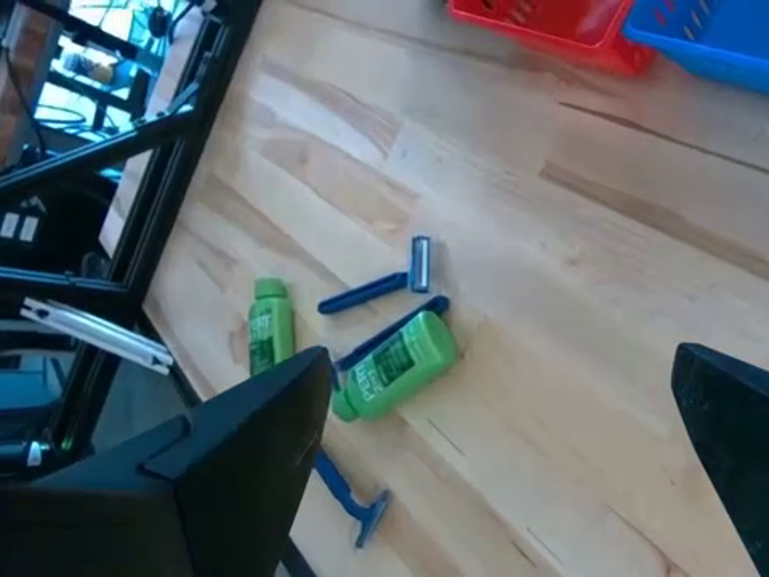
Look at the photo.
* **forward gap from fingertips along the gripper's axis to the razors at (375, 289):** 9.7 in
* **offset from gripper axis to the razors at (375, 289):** 2.9 in to the left, then 2.9 in down
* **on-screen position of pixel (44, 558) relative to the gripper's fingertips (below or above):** below
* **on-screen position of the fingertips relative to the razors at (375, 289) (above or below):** below
